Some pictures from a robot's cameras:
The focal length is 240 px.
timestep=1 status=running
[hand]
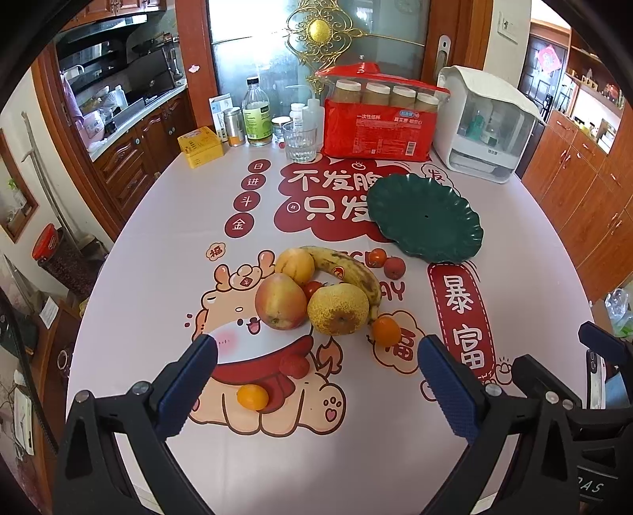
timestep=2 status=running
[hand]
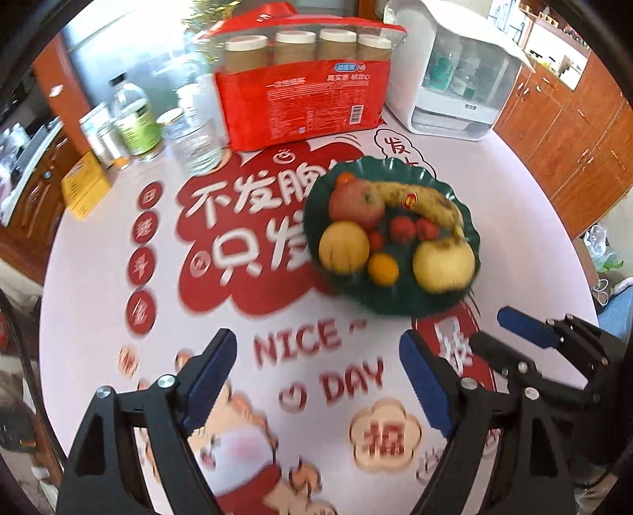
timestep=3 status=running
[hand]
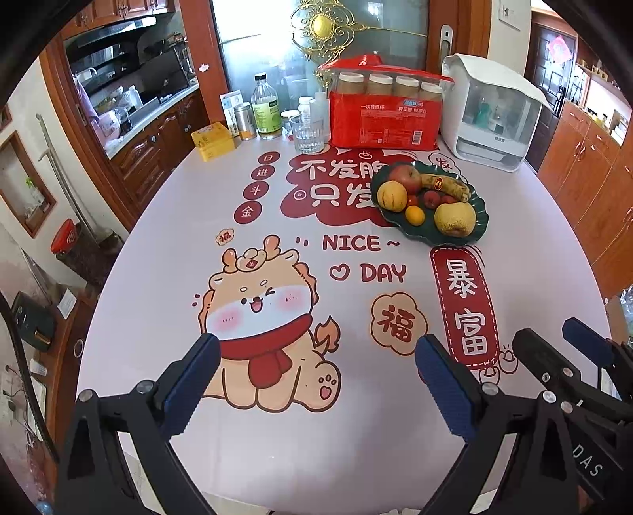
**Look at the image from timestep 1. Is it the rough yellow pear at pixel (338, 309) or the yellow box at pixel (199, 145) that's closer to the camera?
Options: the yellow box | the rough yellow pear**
the rough yellow pear

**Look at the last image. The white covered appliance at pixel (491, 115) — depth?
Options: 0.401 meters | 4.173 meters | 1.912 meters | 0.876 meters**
0.401 meters

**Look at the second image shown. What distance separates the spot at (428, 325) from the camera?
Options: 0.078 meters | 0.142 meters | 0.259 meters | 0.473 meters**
0.259 meters

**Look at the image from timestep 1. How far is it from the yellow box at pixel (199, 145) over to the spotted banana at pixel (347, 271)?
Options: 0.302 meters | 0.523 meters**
0.523 meters

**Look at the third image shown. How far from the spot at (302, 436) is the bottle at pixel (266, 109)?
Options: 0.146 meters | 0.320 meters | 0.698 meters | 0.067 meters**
0.698 meters

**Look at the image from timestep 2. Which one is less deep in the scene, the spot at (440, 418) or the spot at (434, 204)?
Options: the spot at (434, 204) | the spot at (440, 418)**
the spot at (440, 418)

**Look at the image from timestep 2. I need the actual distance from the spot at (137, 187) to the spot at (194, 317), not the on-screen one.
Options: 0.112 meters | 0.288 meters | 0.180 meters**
0.288 meters

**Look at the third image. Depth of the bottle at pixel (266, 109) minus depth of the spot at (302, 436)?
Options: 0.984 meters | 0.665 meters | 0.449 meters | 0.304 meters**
0.304 meters

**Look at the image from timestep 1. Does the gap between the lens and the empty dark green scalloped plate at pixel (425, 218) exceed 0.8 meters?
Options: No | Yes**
No

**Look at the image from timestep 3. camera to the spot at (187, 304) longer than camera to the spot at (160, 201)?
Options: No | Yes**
No

